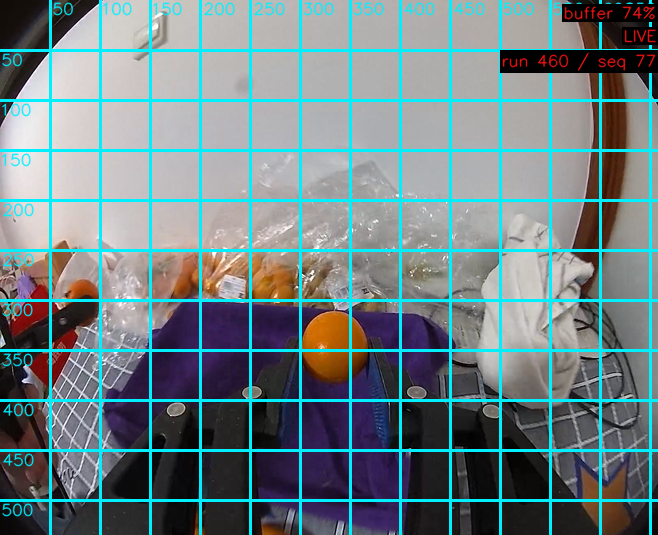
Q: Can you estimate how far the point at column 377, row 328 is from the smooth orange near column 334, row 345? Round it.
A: 0.18 meters
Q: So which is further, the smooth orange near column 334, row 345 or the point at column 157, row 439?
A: the smooth orange near column 334, row 345
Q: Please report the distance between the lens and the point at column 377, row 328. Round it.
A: 0.27 meters
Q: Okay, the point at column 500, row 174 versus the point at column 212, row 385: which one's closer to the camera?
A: the point at column 212, row 385
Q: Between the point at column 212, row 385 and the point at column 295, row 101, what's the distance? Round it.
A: 0.39 meters
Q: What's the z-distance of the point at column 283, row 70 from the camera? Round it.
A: 0.27 meters
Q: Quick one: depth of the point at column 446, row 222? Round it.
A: 0.29 meters
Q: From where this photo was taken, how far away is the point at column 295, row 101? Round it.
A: 0.30 meters
